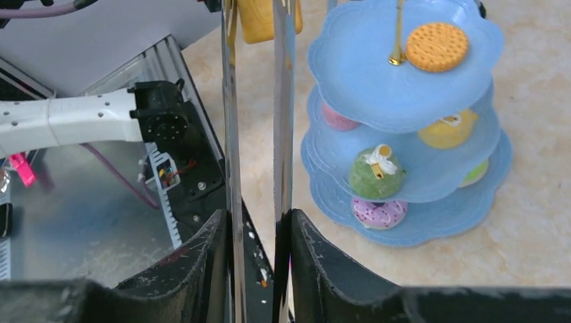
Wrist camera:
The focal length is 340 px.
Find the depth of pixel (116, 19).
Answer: 66.5 cm.
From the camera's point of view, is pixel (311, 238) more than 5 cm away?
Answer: Yep.
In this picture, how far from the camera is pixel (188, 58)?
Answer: 69.9 cm.
